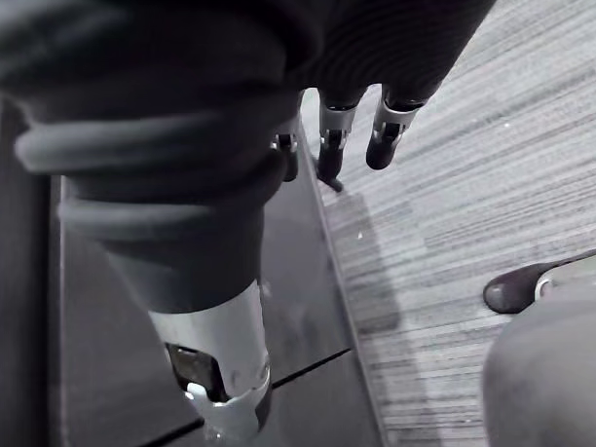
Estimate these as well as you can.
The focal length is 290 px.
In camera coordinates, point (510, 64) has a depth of 58.4 centimeters.
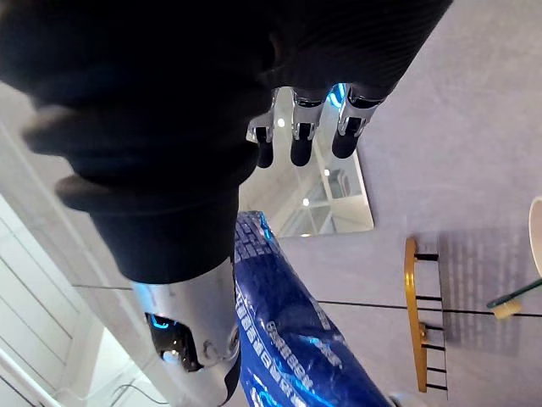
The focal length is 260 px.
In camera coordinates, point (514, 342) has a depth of 51.1 centimeters.
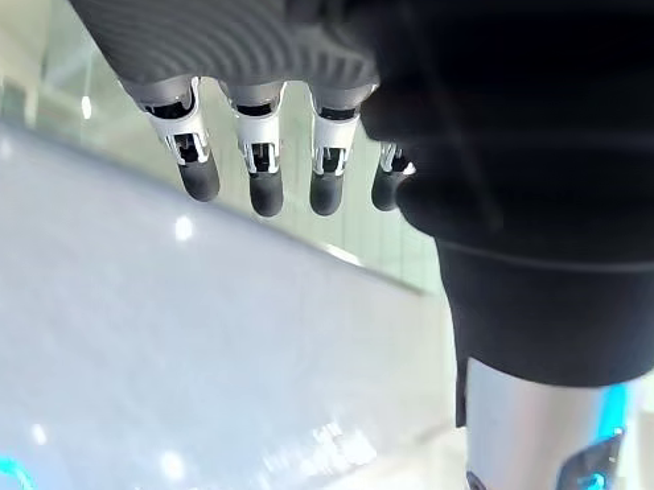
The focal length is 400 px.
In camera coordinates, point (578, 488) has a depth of 6.8 centimeters.
